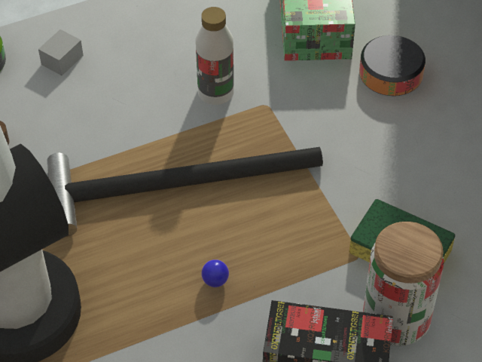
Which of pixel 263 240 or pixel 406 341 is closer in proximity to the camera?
pixel 406 341

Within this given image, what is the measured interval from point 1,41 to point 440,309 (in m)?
0.68

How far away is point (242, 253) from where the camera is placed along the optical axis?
1429 mm

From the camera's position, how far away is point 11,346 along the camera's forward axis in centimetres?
131.2

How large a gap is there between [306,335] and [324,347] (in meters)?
0.02

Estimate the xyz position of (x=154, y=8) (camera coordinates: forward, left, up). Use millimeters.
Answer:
(1687, 122, 241)

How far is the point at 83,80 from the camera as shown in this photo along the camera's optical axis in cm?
160.3

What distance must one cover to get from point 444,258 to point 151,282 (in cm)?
34.2

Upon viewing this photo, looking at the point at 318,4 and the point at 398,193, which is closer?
the point at 398,193

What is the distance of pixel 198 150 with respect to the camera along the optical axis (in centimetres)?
152.7

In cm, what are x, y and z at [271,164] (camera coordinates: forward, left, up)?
(148.4, -3.8, 2.0)

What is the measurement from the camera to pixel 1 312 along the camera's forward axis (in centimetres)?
130.0

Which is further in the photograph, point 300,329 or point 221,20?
point 221,20

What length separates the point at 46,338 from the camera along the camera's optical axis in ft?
4.32

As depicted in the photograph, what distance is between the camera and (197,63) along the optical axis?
153.5 centimetres

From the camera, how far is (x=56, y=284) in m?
1.36

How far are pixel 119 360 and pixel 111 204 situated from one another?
21.9 cm
